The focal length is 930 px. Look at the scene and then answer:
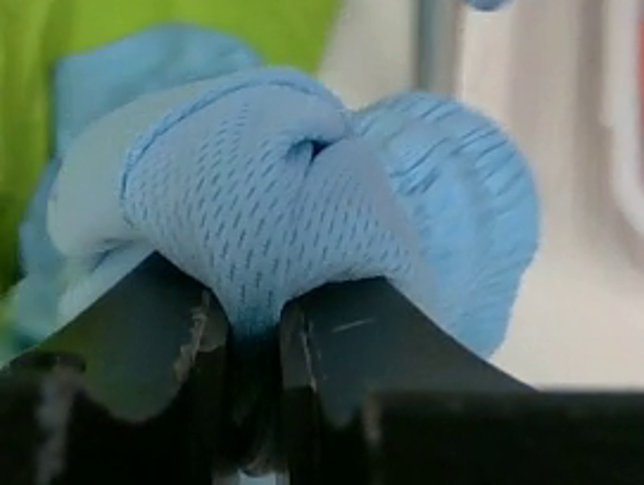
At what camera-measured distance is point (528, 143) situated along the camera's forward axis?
1.923 feet

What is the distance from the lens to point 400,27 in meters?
0.634

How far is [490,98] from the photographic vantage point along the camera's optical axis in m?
0.592

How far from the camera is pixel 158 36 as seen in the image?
1.872 feet

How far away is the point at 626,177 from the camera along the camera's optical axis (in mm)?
455

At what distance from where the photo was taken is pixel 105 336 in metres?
0.091

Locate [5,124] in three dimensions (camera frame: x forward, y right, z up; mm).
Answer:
(486, -167, 65)

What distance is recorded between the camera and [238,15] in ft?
2.034

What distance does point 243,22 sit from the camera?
2.011 feet

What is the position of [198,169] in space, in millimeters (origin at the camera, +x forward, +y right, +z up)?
(114, -15, 10)

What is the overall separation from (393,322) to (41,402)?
0.177 ft

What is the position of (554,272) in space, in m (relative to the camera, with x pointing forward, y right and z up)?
(0.543, 0.132, -0.013)

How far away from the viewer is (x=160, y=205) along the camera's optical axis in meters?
0.113

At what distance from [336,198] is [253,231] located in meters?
0.011
